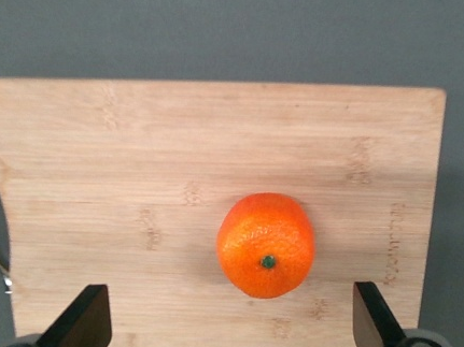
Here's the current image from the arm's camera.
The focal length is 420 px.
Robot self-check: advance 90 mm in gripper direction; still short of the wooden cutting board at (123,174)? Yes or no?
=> yes
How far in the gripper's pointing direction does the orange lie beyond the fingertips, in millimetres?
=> about 99 mm
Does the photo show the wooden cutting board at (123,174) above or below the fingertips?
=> above
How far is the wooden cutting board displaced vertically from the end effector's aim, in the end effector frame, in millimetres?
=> up by 33 mm
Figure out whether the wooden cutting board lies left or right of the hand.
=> left
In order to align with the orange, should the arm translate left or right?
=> right
